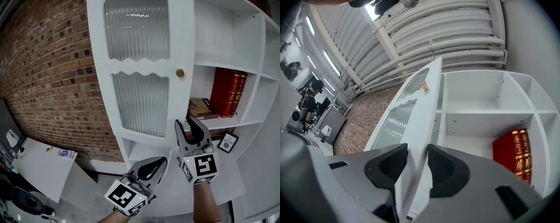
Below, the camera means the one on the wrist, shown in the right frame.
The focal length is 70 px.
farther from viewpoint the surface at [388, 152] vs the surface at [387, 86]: The surface at [387, 86]
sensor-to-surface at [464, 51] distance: 25 in
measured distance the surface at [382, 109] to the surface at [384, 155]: 43 in
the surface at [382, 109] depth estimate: 40 in
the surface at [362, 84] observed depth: 68 in
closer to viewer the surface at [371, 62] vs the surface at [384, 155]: The surface at [384, 155]
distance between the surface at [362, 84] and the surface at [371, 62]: 30 in
